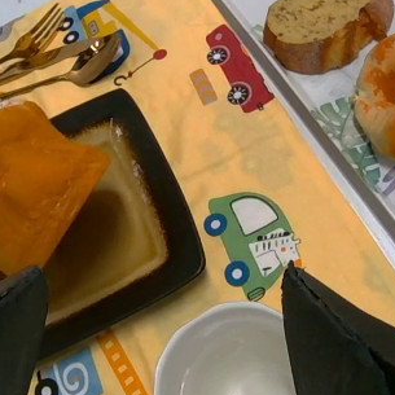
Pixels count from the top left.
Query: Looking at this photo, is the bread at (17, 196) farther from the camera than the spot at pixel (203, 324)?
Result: Yes
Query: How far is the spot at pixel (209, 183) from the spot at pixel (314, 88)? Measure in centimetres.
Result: 11.6 centimetres
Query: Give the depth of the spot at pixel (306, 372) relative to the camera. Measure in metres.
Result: 0.122 metres
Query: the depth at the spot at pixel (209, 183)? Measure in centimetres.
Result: 40.8 centimetres
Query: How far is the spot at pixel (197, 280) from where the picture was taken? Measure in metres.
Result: 0.372 metres
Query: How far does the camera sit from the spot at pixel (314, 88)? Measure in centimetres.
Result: 42.1 centimetres
